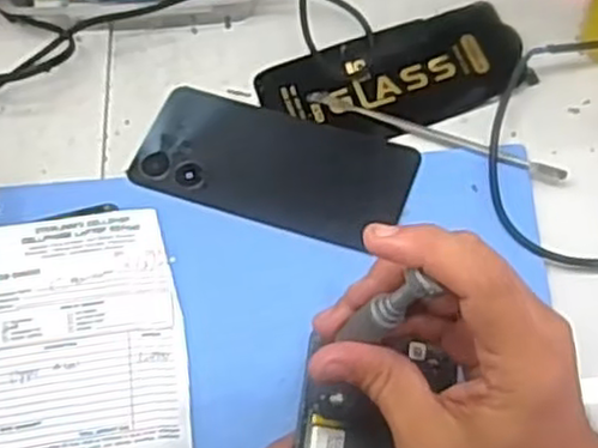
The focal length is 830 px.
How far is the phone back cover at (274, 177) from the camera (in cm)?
48.7
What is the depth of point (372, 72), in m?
0.510
